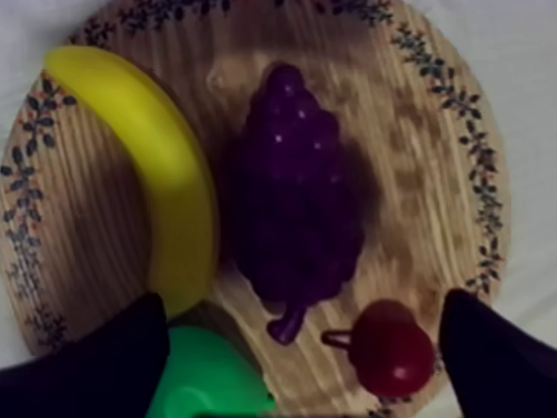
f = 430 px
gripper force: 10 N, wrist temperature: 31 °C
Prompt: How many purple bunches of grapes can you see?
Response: Just one

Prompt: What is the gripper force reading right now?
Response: The gripper force reads 10 N.

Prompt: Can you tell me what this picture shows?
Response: Brightly coloured toy fruit rests on a wooden surface with a leafy painted border, with dark gripper fingers at the lower edges.

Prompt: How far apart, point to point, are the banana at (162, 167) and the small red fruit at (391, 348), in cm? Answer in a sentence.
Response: Measured in 3D, the distance from the banana at (162, 167) to the small red fruit at (391, 348) is 14.7 cm.

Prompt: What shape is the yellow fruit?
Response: Long and curved

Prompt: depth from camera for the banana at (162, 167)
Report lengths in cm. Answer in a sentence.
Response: The range from the camera to the banana at (162, 167) is 17.7 cm.

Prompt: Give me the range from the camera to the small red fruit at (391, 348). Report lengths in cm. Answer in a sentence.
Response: From the lens, the small red fruit at (391, 348) is about 21.6 cm away.

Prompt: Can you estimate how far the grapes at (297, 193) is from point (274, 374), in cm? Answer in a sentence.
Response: The 3D distance between point (274, 374) and the grapes at (297, 193) comes to 11.7 cm.

